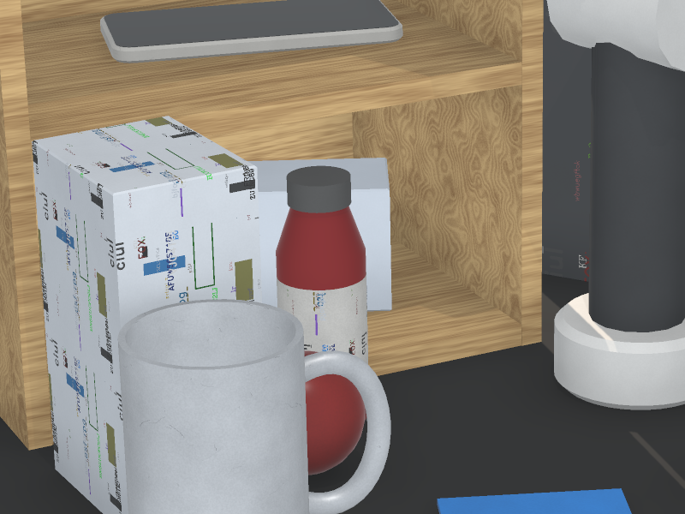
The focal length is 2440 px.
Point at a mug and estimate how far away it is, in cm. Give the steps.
Position in the image: (232, 412)
Opposite edges: (122, 406), (388, 406)
Apparent size = 388 - 122 = 266 px
Real size ≈ 11.2 cm
Distance = focal length × real size / apparent size = 2440 × 11.2 / 266 = 102.7 cm
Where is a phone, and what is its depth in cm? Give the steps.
Position in the image: (247, 29)
Opposite edges: (104, 39), (395, 17)
Apparent size = √((395 - 104)² + (39 - 17)²) = 292 px
Real size ≈ 14.9 cm
Distance = focal length × real size / apparent size = 2440 × 14.9 / 292 = 124.5 cm
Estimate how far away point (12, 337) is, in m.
1.14
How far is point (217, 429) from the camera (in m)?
0.97
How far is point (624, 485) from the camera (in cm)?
109.9
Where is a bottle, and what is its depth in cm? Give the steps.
Position in the image: (324, 262)
Opposite edges: (277, 266), (365, 264)
Apparent size = √((365 - 277)² + (266 - 264)²) = 88 px
Real size ≈ 4.1 cm
Distance = focal length × real size / apparent size = 2440 × 4.1 / 88 = 113.7 cm
